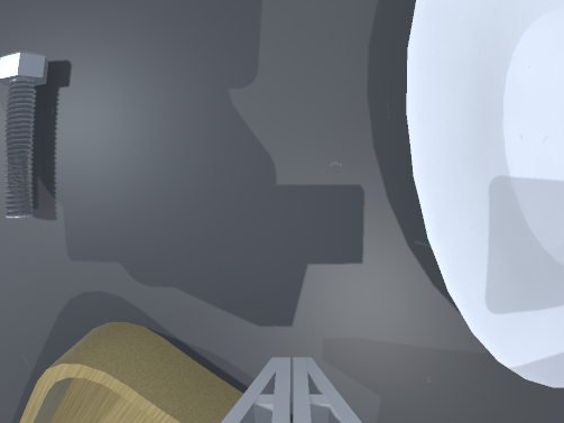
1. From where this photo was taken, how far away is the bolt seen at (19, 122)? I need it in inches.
3.6 inches or so.
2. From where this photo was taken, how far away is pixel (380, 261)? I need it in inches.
4.1 inches or so.
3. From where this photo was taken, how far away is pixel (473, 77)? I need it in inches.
3.4 inches or so.
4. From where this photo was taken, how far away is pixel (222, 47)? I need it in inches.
3.9 inches or so.
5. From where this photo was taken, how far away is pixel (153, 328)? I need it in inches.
4.3 inches or so.
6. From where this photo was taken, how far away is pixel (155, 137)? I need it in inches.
4.0 inches or so.
